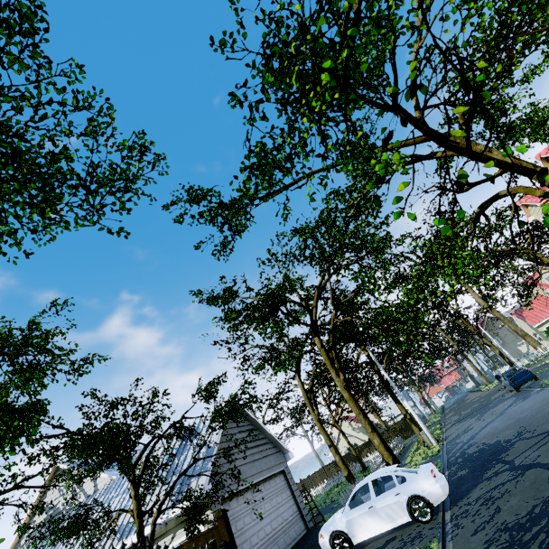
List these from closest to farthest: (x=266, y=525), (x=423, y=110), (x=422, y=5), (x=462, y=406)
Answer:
(x=422, y=5), (x=423, y=110), (x=266, y=525), (x=462, y=406)

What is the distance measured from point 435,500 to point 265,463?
7.27 m

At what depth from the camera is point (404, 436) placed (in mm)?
40969

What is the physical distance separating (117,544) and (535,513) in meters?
12.6

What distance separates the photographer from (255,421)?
1441 cm

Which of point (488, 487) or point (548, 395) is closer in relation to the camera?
point (488, 487)

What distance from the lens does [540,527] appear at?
527 cm

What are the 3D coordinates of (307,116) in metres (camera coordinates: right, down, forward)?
(0.53, -2.56, 4.65)

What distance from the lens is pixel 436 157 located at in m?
11.7

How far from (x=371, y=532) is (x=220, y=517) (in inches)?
189

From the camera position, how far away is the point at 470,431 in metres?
18.2

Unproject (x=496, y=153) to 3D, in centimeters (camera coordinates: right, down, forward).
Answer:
(762, -417, 1004)

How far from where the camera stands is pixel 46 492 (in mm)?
17070

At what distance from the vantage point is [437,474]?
29.8 feet

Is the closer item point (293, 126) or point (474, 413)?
point (293, 126)

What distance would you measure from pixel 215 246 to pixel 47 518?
18046 mm

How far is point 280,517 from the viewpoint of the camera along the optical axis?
39.5ft

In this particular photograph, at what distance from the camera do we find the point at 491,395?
30.2 metres

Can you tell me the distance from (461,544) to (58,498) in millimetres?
21470

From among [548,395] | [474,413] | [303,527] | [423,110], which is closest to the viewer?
[423,110]

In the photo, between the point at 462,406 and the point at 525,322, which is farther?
the point at 525,322

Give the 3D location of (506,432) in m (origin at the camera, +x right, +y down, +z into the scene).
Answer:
(10.06, 6.88, 12.83)

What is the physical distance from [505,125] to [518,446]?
12.1 m
